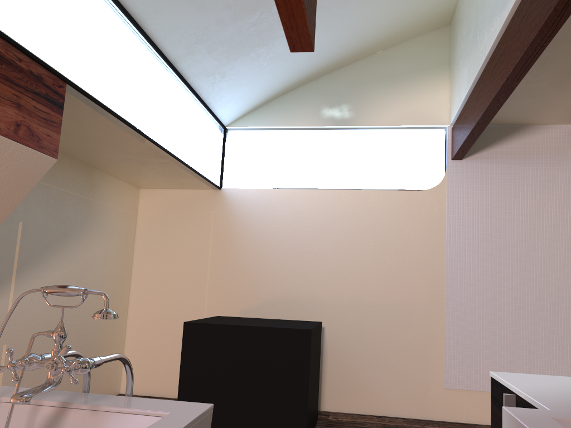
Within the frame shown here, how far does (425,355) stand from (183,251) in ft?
7.65

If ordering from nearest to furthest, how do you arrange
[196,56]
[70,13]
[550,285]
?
[70,13] < [196,56] < [550,285]

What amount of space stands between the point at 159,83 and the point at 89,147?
0.64m

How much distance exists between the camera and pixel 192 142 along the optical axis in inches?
156

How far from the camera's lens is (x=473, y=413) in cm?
405

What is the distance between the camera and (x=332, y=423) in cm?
388

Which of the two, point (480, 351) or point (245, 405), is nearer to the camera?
point (245, 405)

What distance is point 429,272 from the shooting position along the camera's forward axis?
4.21m

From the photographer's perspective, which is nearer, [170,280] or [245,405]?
[245,405]

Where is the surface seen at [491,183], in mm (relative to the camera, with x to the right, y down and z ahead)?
(1766, -435, 4235)

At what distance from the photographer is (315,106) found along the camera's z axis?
15.1 ft

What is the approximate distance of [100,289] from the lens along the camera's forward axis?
409 centimetres

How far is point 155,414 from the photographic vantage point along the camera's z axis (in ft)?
4.87

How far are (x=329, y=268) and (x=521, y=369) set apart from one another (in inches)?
69.1

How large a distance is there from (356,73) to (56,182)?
278 cm

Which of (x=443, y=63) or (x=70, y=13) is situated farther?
(x=443, y=63)

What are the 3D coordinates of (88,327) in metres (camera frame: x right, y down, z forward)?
(-1.57, 0.75, 3.95)

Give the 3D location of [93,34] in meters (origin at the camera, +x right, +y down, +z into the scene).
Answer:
(-0.98, -1.03, 2.54)

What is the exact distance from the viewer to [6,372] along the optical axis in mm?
3066

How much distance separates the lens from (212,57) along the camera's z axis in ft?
11.8

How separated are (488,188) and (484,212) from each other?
0.21m

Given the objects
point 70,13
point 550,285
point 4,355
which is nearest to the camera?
point 70,13

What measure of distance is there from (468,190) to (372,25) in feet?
5.29
